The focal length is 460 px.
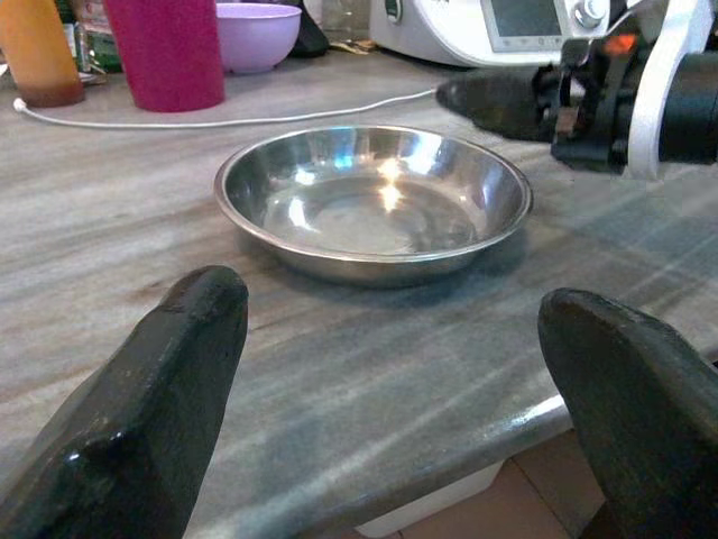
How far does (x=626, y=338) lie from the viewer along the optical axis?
7.5 centimetres

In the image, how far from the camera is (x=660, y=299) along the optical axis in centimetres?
20.2

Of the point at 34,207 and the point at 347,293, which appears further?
the point at 34,207

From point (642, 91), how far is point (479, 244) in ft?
0.30

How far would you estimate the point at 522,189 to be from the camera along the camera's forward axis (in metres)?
0.22

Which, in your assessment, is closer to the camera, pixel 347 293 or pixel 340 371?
pixel 340 371

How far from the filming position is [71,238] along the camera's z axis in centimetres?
23.0

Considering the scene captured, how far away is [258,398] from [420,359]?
5.9 centimetres

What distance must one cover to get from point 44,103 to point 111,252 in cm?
28.4

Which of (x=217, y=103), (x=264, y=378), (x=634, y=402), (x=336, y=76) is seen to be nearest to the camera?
(x=634, y=402)

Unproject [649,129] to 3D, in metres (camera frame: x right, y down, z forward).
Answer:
(0.120, -0.057, 0.191)

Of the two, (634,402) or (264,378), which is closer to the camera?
(634,402)

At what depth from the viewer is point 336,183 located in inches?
10.71

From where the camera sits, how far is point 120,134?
34.6cm

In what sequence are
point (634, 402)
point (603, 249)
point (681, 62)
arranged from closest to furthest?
point (634, 402)
point (681, 62)
point (603, 249)

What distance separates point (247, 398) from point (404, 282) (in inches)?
3.23

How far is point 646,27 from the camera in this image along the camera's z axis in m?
0.20

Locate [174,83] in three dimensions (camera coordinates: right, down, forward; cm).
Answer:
(-16.8, -16.3, 40.5)

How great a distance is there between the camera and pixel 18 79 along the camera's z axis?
40.3 centimetres

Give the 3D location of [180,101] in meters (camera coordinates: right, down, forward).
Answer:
(-0.166, -0.149, 0.412)

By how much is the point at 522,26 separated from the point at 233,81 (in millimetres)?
338

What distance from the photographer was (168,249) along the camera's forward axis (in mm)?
227

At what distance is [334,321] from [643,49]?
6.85 inches
